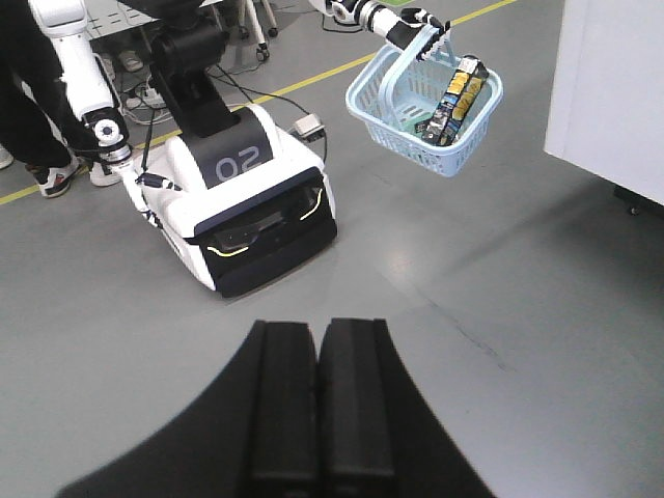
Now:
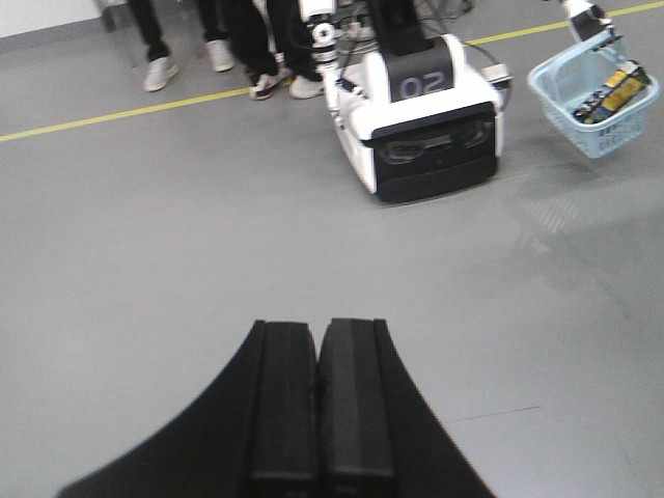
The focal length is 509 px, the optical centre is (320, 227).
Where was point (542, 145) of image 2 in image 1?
[371, 194]
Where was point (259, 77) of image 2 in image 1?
[47, 171]
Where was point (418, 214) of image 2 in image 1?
[269, 301]
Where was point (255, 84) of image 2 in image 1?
[43, 181]
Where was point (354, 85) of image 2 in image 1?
[161, 178]
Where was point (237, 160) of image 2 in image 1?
[37, 281]
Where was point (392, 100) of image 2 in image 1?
[209, 185]
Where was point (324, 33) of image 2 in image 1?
[107, 130]
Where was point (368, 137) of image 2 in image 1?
[192, 234]
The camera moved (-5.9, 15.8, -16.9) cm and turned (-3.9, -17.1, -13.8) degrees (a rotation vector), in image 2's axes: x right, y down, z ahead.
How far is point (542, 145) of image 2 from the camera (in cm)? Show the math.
In image 1: (371, 194)
Lens distortion: small
Without the rotation = (371, 194) rotated by (3.9, 17.1, 13.8) degrees = (545, 189)
Parallax in y = 189 - 145 = 44 px
Pixels from centre = 189 - 227 = -38 px
Depth = (focal length × move down - pixels from centre × move ahead) / parallax = (509 × 15.8 - (-38) × (-16.9)) / 44 = (8042.2 - 642.2) / 44 = 7400 / 44 = 168.2 cm
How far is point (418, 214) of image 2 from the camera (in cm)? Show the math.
In image 1: (269, 301)
Lens distortion: small
Without the rotation = (269, 301) rotated by (3.9, 17.1, 13.8) degrees = (409, 271)
Parallax in y = 271 - 214 = 57 px
Pixels from centre = 271 - 227 = 44 px
Depth = (focal length × move down - pixels from centre × move ahead) / parallax = (509 × 15.8 - 44 × (-16.9)) / 57 = (8042.2 - (-743.6)) / 57 = 8785.8 / 57 = 154.1 cm
